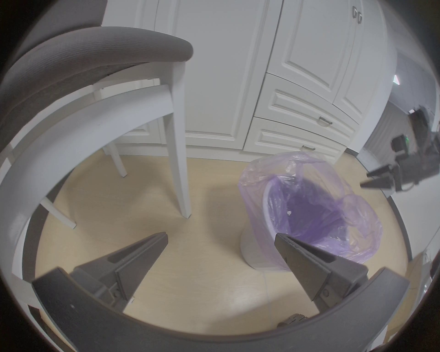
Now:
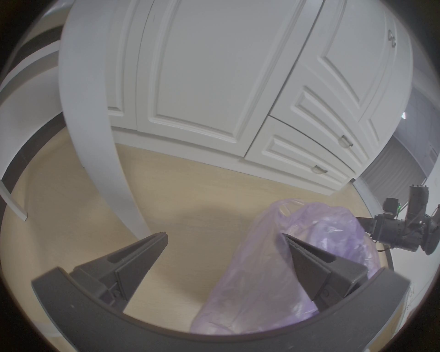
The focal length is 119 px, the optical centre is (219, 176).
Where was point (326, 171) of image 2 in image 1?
[315, 149]
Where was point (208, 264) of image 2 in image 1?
[228, 224]
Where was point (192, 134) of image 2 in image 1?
[202, 139]
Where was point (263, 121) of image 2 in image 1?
[251, 121]
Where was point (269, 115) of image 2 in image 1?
[254, 116]
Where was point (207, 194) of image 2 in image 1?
[220, 180]
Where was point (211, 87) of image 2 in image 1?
[210, 106]
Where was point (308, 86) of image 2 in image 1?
[279, 89]
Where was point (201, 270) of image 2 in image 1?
[224, 228]
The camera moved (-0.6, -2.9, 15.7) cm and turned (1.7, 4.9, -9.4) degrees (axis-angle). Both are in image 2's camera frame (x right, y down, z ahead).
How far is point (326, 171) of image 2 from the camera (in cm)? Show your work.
Same point in image 1: (315, 149)
Lens distortion: too large to triangulate
Depth by eye ≈ 47.6 cm
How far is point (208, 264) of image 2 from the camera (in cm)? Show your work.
Same point in image 1: (228, 224)
Lens distortion: too large to triangulate
Depth by eye ≈ 24.3 cm
